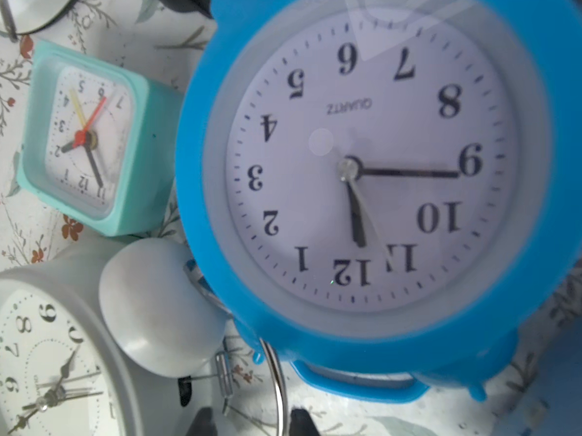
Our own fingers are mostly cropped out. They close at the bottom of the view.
Q: in the gripper frame, how should the end effector translate to align with the round blue alarm clock @ (372, 158), in inches?
Shift it 1.2 in right and 2.7 in up.

What lateral correction lines the TCP up with the white twin-bell clock @ (50, 401), in inches?
My estimate is 3.4 in left.

if the hand moves 1.6 in straight ahead, does it still fall short of the round blue alarm clock @ (372, 158)
No

